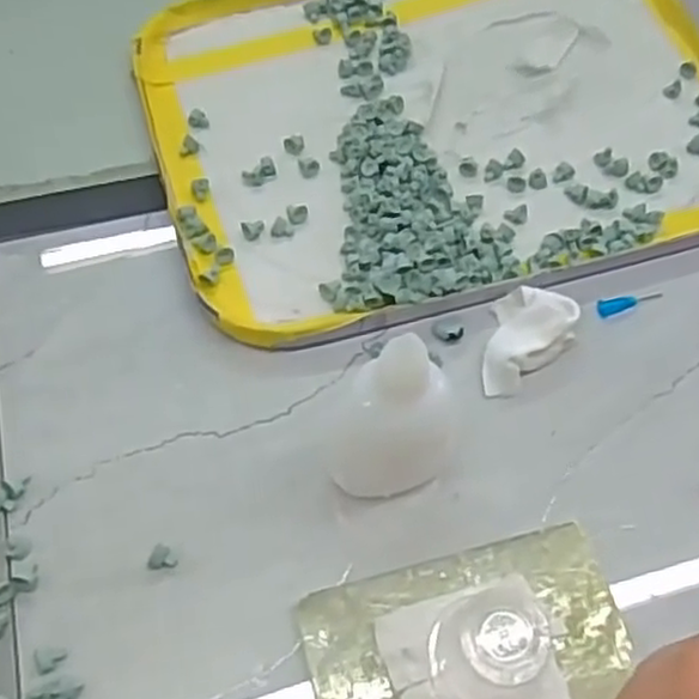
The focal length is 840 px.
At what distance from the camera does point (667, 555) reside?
299mm

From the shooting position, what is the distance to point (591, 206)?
0.370 m

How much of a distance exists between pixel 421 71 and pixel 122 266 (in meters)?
0.173

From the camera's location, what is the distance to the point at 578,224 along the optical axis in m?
0.364

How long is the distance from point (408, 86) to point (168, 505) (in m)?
0.226

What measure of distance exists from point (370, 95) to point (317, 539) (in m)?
0.215

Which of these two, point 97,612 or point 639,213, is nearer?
point 97,612

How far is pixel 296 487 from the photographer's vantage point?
30.8 centimetres

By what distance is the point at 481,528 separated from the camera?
300 mm

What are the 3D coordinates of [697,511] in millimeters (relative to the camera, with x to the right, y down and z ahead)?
(128, 60, 306)

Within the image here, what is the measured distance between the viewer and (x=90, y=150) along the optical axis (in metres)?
0.579

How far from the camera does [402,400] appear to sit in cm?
25.5

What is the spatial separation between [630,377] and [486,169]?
0.377 feet

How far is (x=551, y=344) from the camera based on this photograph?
12.91 inches

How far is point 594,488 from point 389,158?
16.5cm

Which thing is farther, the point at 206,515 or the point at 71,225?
the point at 71,225

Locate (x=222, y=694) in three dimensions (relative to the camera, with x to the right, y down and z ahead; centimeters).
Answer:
(-4.1, 11.2, 27.7)

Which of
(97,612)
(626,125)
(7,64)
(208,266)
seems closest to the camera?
(97,612)

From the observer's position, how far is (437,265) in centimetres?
33.6

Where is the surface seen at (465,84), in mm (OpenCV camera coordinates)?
(56, -129, 402)

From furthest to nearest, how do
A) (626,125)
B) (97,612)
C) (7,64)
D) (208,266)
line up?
1. (7,64)
2. (626,125)
3. (208,266)
4. (97,612)

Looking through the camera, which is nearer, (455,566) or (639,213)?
(455,566)

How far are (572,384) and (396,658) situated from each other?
127 millimetres
